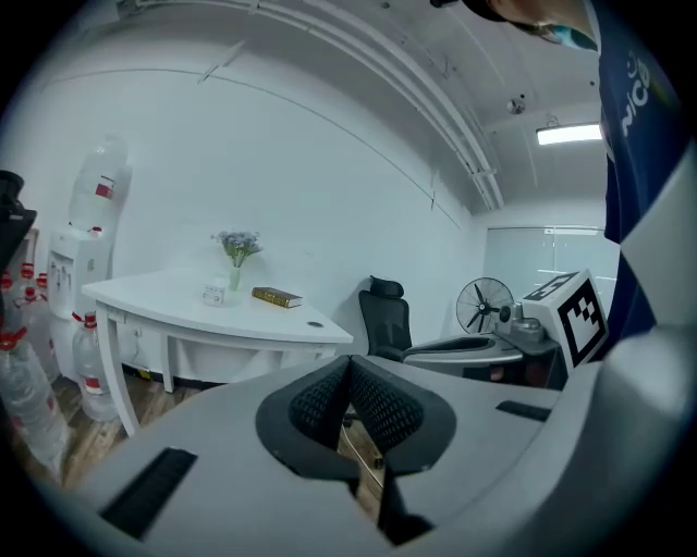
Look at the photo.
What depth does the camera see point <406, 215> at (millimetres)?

Approximately 1609 mm

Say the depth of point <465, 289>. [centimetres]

Approximately 215.2 cm

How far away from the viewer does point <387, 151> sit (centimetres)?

Approximately 140.4 cm

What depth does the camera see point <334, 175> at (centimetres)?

Approximately 115.1 cm

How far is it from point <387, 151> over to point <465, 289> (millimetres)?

Approximately 2118 mm

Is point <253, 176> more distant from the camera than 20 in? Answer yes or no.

Yes

